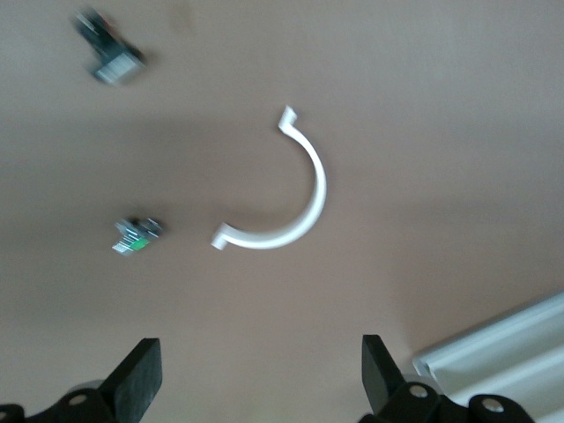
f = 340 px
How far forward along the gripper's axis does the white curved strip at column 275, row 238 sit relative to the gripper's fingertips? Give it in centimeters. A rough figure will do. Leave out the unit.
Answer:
28
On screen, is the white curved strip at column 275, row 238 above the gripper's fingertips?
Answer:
Yes
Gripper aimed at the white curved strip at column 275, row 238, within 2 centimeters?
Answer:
Yes
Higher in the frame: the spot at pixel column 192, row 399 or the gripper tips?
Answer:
The gripper tips
